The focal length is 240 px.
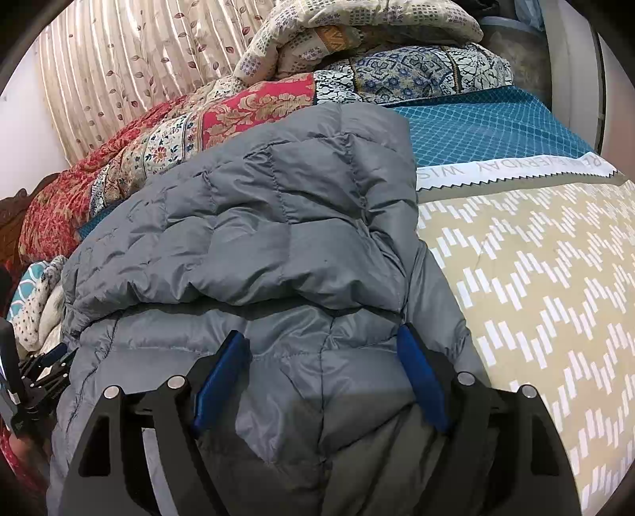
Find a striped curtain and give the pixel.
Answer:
[119, 72]

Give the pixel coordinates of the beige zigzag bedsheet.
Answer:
[536, 278]

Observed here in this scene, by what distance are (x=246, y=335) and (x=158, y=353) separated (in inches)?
2.53

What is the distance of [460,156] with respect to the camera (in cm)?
20.1

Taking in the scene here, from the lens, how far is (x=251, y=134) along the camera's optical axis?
149 millimetres

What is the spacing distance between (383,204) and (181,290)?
0.124 meters

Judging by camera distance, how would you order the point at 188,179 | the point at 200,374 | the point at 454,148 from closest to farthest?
1. the point at 200,374
2. the point at 188,179
3. the point at 454,148

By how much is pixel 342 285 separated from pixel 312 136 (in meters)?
0.094

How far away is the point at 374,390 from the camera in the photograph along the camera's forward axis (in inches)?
3.50

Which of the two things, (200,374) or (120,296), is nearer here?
(200,374)

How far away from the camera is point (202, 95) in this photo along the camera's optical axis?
23.53 inches

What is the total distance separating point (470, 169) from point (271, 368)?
22.8 cm

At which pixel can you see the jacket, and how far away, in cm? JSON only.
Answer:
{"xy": [278, 222], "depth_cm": 13.7}

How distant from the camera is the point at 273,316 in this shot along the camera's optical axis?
119 mm

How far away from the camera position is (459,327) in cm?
9.8

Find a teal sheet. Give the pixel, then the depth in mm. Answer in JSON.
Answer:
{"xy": [484, 127], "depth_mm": 234}

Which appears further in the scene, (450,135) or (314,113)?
(450,135)

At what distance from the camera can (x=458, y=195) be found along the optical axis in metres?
0.159

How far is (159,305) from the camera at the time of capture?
5.60 inches

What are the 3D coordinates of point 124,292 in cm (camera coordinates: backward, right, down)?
(-13.2, -13.8, 1.6)

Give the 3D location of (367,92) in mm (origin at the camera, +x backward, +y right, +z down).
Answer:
(-370, 94, -341)
